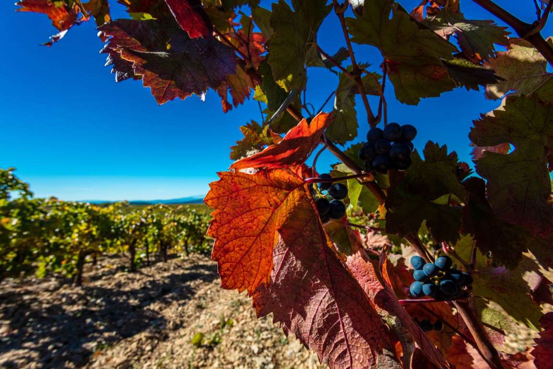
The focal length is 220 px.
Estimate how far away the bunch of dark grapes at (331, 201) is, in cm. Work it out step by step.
Opposite edges: (325, 173), (325, 223)
Actual span ≈ 4.6 cm
Apparent span = 223 - 173 = 50 px
Distance = focal length · actual span / apparent span = 220 · 4.6 / 50 = 20.2 cm
